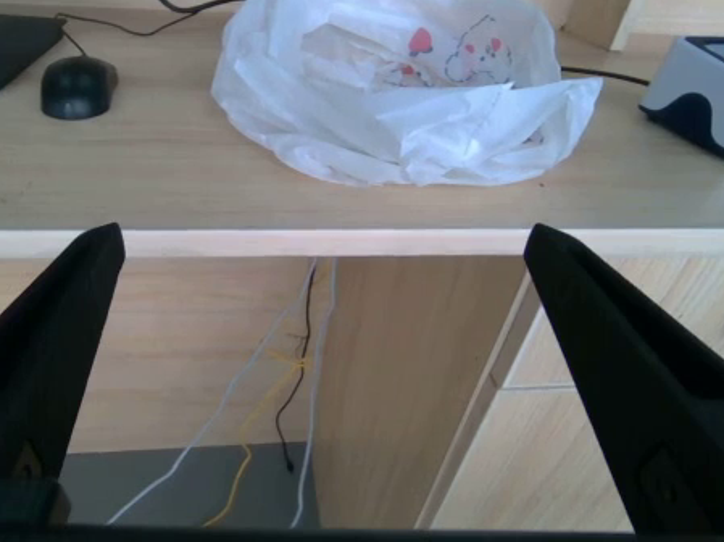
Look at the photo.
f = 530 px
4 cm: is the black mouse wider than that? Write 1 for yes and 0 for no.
1
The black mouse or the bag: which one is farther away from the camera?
the black mouse
